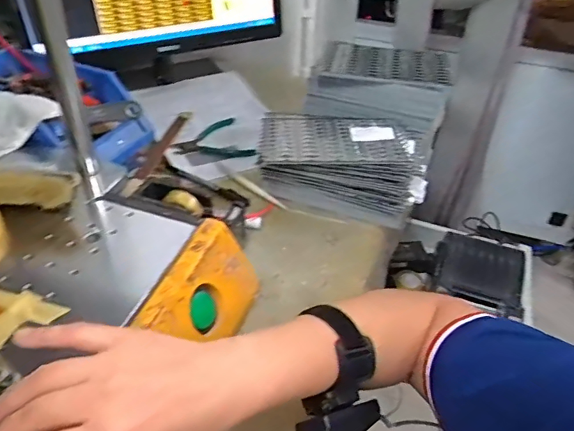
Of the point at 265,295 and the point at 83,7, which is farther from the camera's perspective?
the point at 83,7

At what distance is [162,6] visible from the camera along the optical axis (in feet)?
2.656

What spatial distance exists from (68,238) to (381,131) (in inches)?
16.39

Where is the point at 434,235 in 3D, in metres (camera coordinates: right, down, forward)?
(0.263, 0.035, 0.888)

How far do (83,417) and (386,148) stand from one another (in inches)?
19.73

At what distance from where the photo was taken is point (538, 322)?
1.355 meters

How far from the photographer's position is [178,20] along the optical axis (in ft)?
2.721

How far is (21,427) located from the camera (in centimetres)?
28.0

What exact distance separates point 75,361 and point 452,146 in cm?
100.2

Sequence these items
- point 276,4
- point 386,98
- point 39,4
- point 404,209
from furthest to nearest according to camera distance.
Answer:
point 276,4 > point 386,98 > point 404,209 > point 39,4

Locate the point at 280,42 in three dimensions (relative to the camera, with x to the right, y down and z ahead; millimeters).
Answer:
(-13, -357, 1028)

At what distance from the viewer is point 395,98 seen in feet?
2.324

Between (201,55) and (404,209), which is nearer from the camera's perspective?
(404,209)

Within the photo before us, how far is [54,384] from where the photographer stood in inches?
11.25

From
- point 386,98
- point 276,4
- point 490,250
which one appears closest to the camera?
point 386,98

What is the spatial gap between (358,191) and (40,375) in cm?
44.0

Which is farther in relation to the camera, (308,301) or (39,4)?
(308,301)

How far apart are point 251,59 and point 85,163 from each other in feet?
1.883

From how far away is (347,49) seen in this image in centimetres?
75.8

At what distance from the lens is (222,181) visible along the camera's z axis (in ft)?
2.362

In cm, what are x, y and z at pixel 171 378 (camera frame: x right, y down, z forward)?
(-6.7, 9.4, 28.7)

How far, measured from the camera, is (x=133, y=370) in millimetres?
283

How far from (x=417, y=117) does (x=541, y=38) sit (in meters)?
0.732
